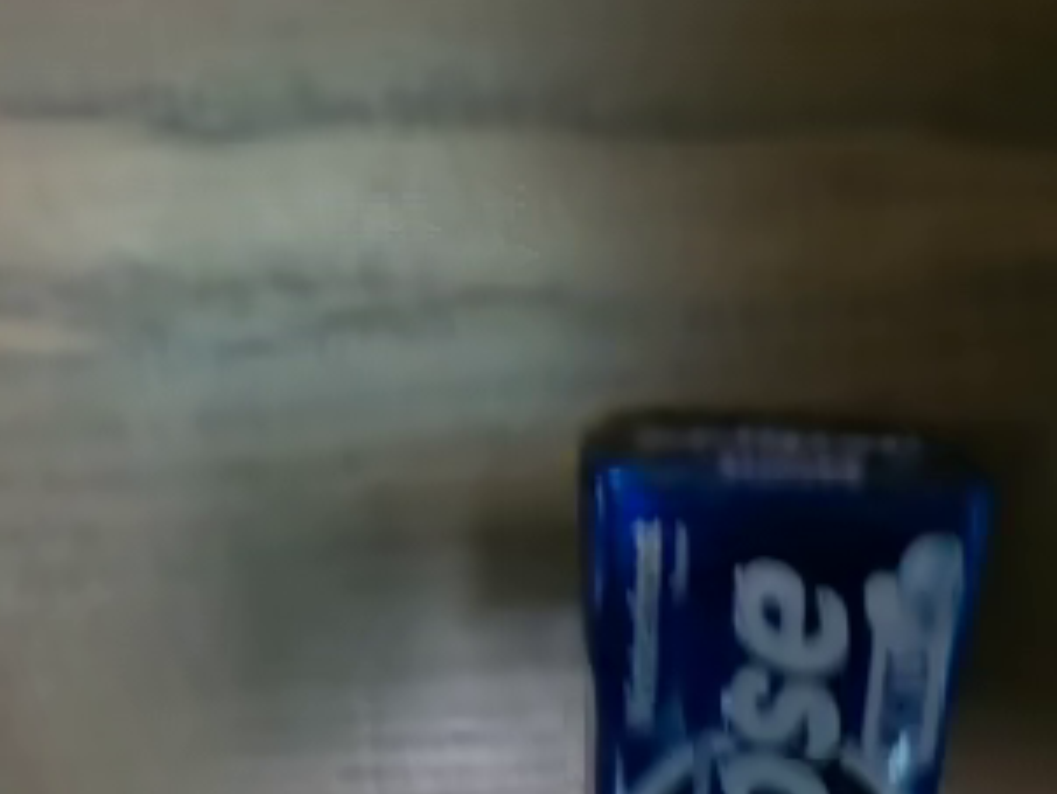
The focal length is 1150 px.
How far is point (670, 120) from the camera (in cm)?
11.4
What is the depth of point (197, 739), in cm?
13.5
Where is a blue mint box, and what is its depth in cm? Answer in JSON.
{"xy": [785, 536], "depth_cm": 10.3}
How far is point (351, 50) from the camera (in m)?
0.112
